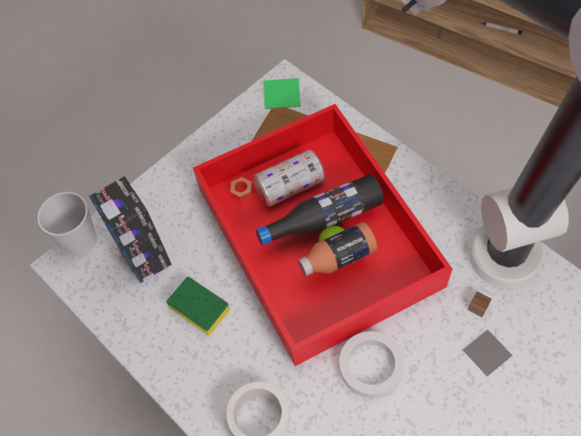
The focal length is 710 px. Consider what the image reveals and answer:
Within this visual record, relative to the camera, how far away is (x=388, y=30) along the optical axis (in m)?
2.639

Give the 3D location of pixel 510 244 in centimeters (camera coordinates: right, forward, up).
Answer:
(34.2, 110.9, -4.1)

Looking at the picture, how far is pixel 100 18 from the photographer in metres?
2.762

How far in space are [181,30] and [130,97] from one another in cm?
35.4

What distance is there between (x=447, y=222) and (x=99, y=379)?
1.202 meters

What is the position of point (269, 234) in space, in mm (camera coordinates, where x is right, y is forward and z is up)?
(-36, 1226, -28)

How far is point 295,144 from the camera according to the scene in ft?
4.592

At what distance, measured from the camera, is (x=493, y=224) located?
1139 millimetres

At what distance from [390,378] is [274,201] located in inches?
15.03

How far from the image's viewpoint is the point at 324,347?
119.1 cm

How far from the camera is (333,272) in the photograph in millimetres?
1273

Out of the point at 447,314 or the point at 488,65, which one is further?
the point at 488,65

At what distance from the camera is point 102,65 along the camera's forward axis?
104.07 inches

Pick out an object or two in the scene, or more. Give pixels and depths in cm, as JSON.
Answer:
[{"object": "bottle", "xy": [339, 250], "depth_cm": 118.2}, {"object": "sponge", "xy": [198, 305], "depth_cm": 123.0}, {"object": "tile", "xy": [487, 352], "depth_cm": 118.8}]

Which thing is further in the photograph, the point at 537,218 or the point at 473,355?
the point at 473,355

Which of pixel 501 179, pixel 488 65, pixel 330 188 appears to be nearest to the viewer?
pixel 330 188

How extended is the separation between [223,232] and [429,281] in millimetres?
388

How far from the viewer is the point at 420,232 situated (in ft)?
4.022
